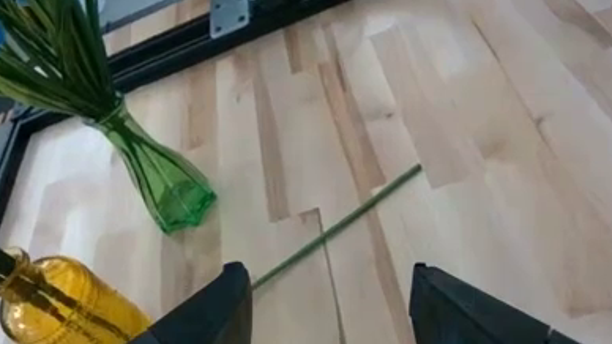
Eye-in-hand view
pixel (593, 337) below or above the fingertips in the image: Below.
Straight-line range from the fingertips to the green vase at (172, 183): 34.6 centimetres.
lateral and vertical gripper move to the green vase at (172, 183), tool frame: 10.9 centimetres left, 8.3 centimetres down.
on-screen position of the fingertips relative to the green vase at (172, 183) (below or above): Below.
